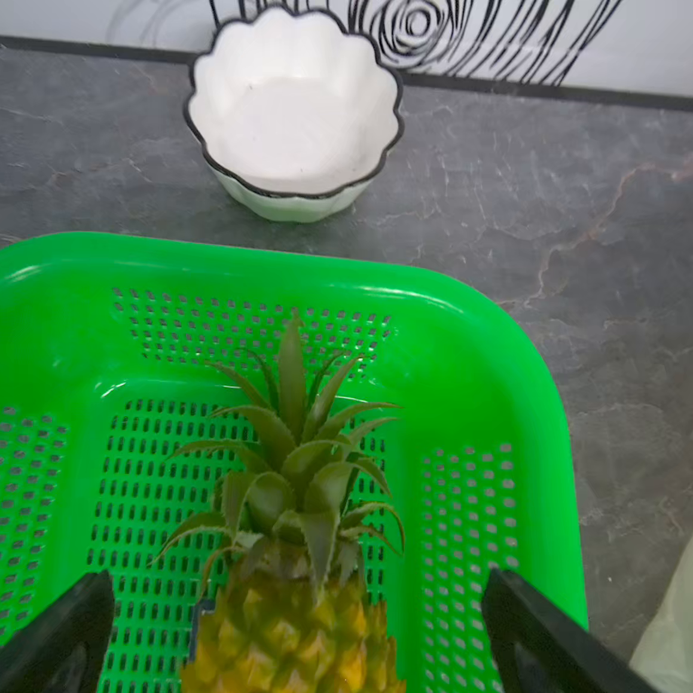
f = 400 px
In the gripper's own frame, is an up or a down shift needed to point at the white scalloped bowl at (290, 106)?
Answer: up
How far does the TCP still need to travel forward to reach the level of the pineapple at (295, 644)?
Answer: 22 mm
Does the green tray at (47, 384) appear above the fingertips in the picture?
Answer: yes
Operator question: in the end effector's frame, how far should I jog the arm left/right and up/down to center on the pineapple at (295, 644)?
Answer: left 1 mm, down 59 mm
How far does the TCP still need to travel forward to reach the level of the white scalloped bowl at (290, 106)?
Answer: 283 mm
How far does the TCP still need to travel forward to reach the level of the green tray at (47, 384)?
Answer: 116 mm
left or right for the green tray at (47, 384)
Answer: left
